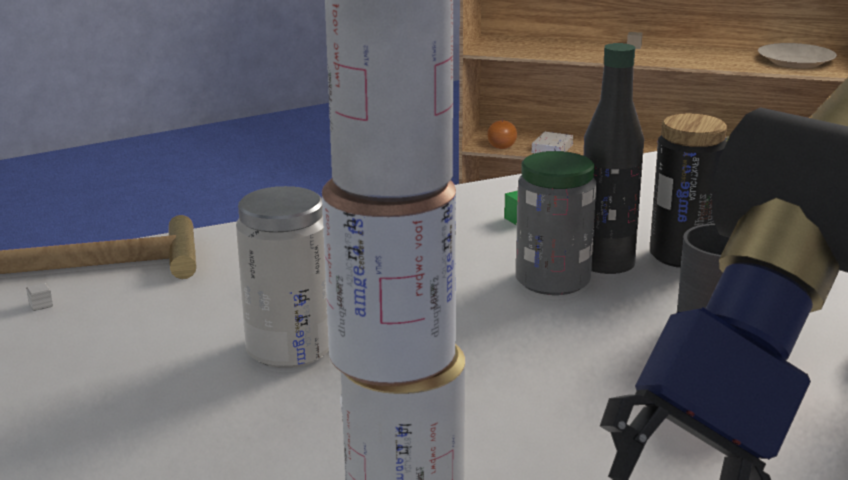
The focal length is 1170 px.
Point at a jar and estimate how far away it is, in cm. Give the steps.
Location: (555, 222)
Edges: (553, 294), (557, 151)
Apparent size = √((557 - 553)² + (294 - 151)²) = 143 px
Actual size ≈ 14.1 cm
Distance from the camera = focal length · actual size / apparent size = 1170 · 14.1 / 143 = 115.4 cm
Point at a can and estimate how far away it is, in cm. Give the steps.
Location: (390, 285)
Edges: (326, 282), (455, 282)
Apparent size = 455 - 326 = 129 px
Actual size ≈ 7.2 cm
Distance from the camera = focal length · actual size / apparent size = 1170 · 7.2 / 129 = 65.3 cm
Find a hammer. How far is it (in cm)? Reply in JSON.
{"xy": [111, 252], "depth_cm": 121.9}
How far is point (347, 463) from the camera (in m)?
0.707
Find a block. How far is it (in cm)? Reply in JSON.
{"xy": [39, 297], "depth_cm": 113.4}
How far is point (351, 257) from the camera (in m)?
0.628
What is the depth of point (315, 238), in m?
0.993
